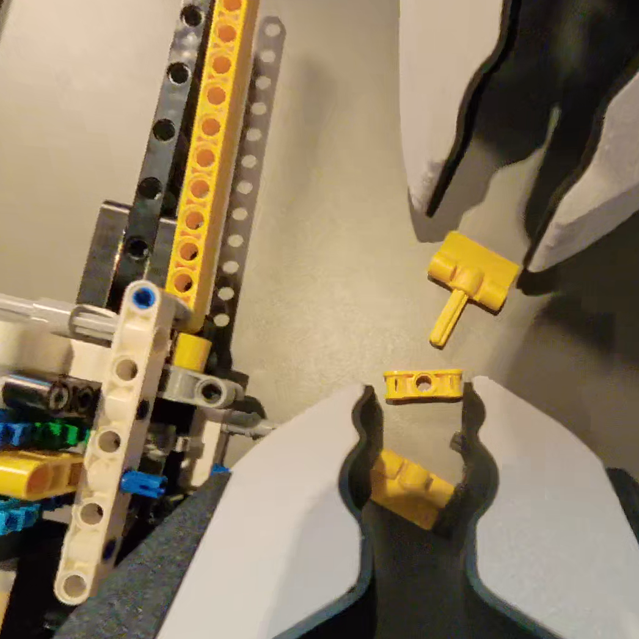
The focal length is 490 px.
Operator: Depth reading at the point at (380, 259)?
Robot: 16 cm
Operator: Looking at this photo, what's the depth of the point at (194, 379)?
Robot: 13 cm
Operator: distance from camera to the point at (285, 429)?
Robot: 11 cm
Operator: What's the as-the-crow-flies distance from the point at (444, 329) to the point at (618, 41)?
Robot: 11 cm
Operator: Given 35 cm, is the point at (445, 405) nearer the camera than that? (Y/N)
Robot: Y
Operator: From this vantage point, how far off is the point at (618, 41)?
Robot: 16 cm
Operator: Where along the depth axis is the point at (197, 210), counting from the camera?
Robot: 14 cm
